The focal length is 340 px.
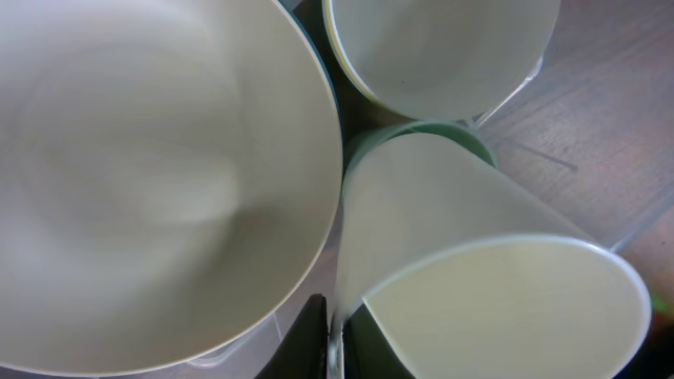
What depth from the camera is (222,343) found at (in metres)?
0.176

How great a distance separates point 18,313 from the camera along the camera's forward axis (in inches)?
6.52

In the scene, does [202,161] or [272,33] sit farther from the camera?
[202,161]

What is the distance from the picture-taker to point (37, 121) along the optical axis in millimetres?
171

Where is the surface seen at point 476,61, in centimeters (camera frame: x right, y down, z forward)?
(8.4, -7.8, 20.6)

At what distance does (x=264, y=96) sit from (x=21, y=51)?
0.362 feet

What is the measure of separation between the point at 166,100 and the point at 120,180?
0.053 m

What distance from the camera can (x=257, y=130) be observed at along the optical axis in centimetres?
20.0

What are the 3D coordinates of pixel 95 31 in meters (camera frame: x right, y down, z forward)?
(-0.117, -0.077, 0.163)

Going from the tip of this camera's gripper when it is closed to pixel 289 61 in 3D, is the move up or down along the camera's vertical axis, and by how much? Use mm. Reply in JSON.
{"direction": "up", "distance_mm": 96}

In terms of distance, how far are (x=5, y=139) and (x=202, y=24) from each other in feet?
0.370

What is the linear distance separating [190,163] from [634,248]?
401 millimetres

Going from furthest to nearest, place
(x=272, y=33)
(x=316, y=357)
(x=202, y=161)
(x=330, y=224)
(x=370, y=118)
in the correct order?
(x=370, y=118) → (x=202, y=161) → (x=330, y=224) → (x=272, y=33) → (x=316, y=357)

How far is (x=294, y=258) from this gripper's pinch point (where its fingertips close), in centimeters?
9.5

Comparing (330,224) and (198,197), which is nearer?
(330,224)

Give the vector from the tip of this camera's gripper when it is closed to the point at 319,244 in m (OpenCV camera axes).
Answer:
(-0.009, -0.005, 0.085)

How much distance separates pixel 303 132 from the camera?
0.183m

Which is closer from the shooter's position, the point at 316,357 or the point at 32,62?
the point at 316,357

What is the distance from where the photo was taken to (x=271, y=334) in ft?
0.893

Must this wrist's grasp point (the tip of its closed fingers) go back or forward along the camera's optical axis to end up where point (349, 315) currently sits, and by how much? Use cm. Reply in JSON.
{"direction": "back", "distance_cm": 1.7}

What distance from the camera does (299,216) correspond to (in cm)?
19.2

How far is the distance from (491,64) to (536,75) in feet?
0.279

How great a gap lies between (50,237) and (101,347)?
0.220ft

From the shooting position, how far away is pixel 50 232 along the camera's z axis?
0.608 feet

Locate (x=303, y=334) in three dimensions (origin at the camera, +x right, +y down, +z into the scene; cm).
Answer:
(-0.7, 2.9, 7.0)

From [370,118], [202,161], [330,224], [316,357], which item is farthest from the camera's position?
[370,118]

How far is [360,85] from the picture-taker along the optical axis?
0.550ft
